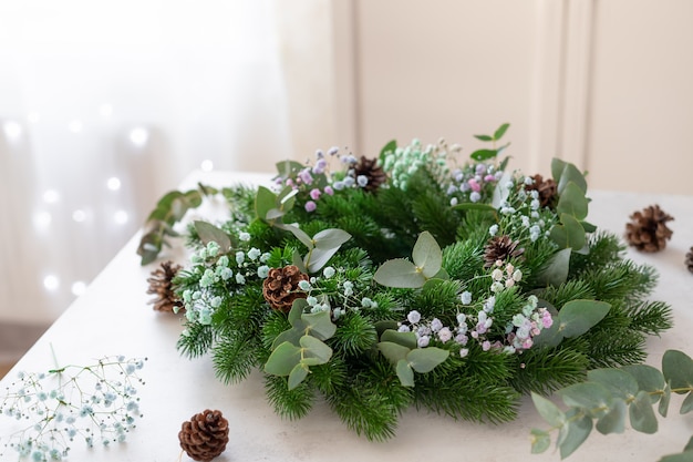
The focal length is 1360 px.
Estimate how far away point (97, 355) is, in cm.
103.7
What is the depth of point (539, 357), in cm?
94.7
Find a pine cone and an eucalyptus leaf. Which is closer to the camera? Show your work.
Pine cone: at (165, 288), depth ≈ 110.0 cm
Eucalyptus leaf: at (588, 398), depth ≈ 85.4 cm
Compare the depths: 85.4 < 110.0
Closer: eucalyptus leaf
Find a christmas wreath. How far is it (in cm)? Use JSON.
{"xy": [404, 284], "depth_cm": 93.9}
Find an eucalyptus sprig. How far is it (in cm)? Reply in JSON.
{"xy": [168, 219], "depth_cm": 124.6}
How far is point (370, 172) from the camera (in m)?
1.17
